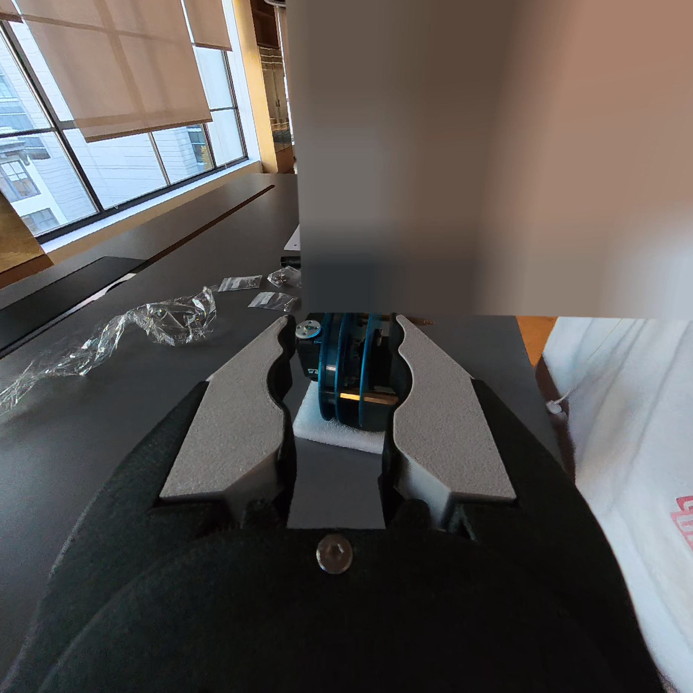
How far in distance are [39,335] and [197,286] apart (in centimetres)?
19.4

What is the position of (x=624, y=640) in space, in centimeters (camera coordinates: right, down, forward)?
(4.1, 4.3, 4.5)

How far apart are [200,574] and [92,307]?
512 millimetres

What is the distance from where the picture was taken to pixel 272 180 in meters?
0.962

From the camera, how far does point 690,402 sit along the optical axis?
186mm

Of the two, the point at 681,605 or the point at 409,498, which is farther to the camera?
the point at 681,605

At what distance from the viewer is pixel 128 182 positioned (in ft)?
12.240

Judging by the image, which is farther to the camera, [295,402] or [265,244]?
[265,244]

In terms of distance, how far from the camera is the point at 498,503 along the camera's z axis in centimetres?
6.2

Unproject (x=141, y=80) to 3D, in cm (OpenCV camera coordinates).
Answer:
(-244.2, -316.7, 353.0)

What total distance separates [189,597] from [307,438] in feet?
0.686

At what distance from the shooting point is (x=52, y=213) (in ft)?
9.964

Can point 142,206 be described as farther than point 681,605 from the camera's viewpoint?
Yes

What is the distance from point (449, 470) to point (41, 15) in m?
4.675

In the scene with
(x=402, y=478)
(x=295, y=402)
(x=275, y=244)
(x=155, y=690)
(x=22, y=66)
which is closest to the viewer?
(x=155, y=690)

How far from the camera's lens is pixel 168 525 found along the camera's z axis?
0.190 ft

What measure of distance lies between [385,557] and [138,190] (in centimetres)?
512.8

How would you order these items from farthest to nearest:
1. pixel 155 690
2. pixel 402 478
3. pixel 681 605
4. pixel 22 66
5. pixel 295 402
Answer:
pixel 22 66
pixel 295 402
pixel 681 605
pixel 402 478
pixel 155 690

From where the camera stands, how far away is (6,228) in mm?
2182

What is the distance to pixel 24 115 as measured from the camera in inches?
106.72

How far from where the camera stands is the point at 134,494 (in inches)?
2.48

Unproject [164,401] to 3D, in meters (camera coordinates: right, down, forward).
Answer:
(-0.176, 0.052, 0.289)

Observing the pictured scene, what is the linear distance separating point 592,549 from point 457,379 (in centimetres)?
4.7
